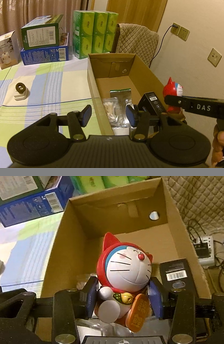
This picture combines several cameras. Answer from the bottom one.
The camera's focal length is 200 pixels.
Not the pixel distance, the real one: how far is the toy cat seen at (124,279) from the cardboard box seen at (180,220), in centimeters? About 19.7 centimeters.
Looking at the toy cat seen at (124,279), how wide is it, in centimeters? About 3.3 centimeters.
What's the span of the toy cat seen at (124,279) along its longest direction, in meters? About 0.058 meters.
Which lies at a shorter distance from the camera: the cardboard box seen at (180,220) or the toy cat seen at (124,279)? The toy cat.
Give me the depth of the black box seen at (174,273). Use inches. About 11.1 inches.
